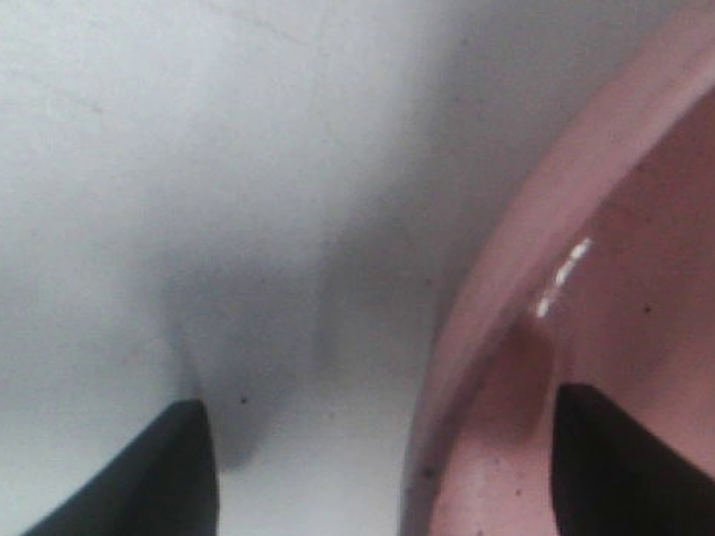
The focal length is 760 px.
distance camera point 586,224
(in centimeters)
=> 11.2 centimeters
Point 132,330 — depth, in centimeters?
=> 11.7 centimeters
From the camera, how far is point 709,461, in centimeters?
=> 13.6 centimeters
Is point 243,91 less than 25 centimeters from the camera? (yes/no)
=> yes
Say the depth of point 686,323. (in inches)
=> 4.8 inches
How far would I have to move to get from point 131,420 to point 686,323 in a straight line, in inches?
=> 3.4 inches
